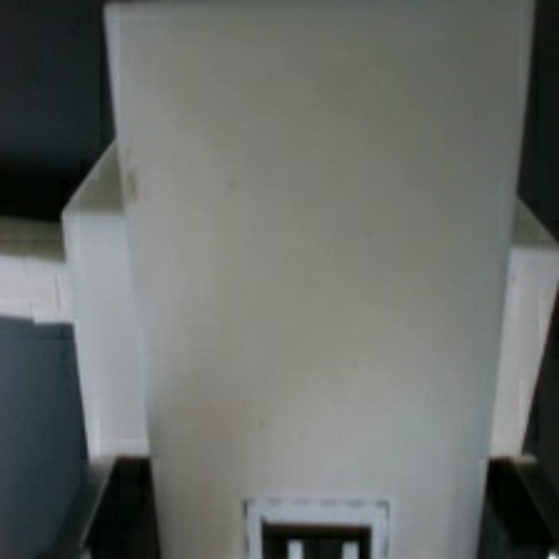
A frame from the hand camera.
Estimate depth: the point at (520,330). (in metres) Digits only.

0.10

Looking at this photo, what's the depth of the point at (38,353) in metres? Digits only.

0.25

How far into the scene is the point at (78,165), counting from the camera in metres? Digits only.

0.23

Give me the depth of the point at (510,315). (in metres) Digits only.

0.10

Identify the one closer to the camera: the point at (78,238) or the point at (13,278).

point at (78,238)

Need depth of the point at (11,173) from the camera. (in metres) Digits only.

0.23

What's the distance between the point at (78,238) and the point at (11,173) in metres? Digits only.

0.17

